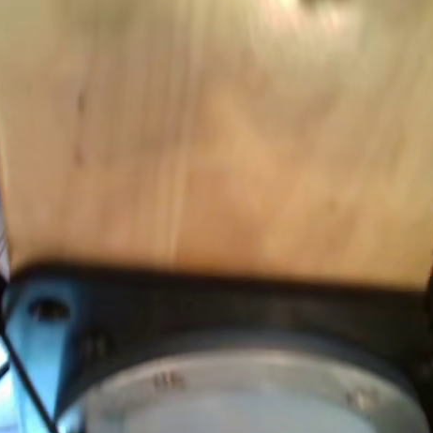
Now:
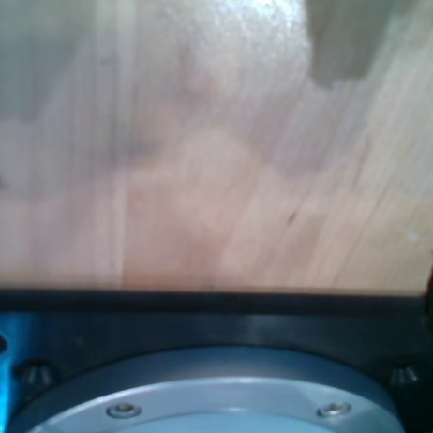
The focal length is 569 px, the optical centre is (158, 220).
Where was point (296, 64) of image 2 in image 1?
[341, 63]
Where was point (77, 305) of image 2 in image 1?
[134, 278]
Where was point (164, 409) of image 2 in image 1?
[206, 379]
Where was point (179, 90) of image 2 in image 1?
[239, 83]
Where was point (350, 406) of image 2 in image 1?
[377, 393]
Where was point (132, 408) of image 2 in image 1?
[176, 379]
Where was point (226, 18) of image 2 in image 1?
[285, 25]
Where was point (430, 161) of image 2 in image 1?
out of view
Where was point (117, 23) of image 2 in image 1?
[192, 24]
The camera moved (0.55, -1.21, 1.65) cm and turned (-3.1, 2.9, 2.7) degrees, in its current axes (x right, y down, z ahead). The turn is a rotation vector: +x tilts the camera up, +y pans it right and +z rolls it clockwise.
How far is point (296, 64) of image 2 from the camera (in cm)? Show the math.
In image 1: (341, 63)
Lens distortion: small
Corrected for the turn = (341, 63) rotated by (3.1, -2.9, -2.7) degrees = (304, 24)
Parallax in y = 24 - 64 = -40 px
Pixels from centre = 24 - 220 = -196 px
Depth = (focal length × move down - pixels from centre × move ahead) / parallax = (569 × (-1.21) - (-196) × 1.65) / (-40) = (-688.49 - (-323.4)) / (-40) = -365.09 / (-40) = 9.1 cm
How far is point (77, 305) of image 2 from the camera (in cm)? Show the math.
In image 1: (134, 278)
Lens distortion: small
Corrected for the turn = (134, 278) rotated by (3.1, -2.9, -2.7) degrees = (107, 249)
Parallax in y = 249 - 305 = -56 px
Pixels from centre = 249 - 220 = 29 px
Depth = (focal length × move down - pixels from centre × move ahead) / parallax = (569 × (-1.21) - 29 × 1.65) / (-56) = (-688.49 - 47.85) / (-56) = -736.34 / (-56) = 13.1 cm
